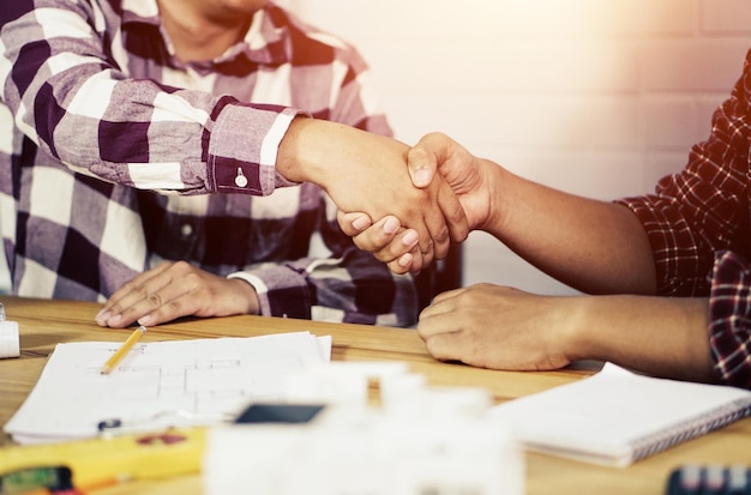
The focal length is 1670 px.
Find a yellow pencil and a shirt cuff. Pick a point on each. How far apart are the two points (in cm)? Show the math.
Yellow pencil: pixel (122, 350), depth ≈ 185.0 cm
Shirt cuff: pixel (247, 149), depth ≈ 212.1 cm
Difference in the image plane ≈ 26.7 cm
Depth difference = 212.1 − 185.0 = 27.1 cm
Total distance = √(difference in the image plane² + depth difference²) = √(26.7² + 27.1²) = 38.0 cm
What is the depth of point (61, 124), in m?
2.209
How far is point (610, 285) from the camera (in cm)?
226.8
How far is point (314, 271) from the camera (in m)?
2.523
